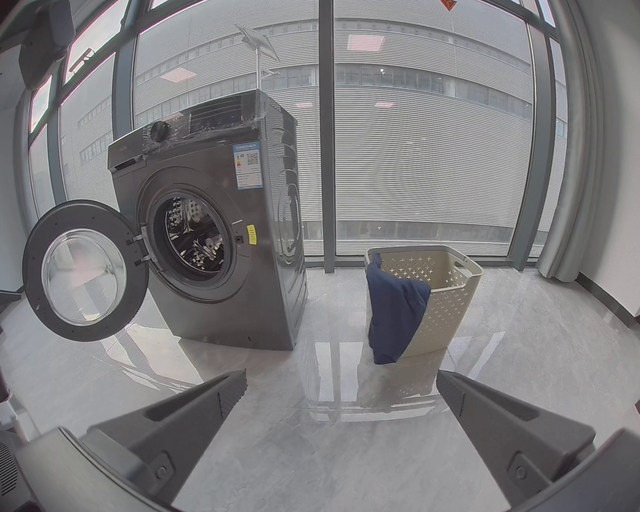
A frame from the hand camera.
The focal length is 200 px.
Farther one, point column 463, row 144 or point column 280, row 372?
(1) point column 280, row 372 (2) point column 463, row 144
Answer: (2) point column 463, row 144
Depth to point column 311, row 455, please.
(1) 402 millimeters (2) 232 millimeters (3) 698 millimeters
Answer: (1) 402 millimeters
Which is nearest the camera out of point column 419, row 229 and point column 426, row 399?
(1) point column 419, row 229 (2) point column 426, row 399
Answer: (2) point column 426, row 399
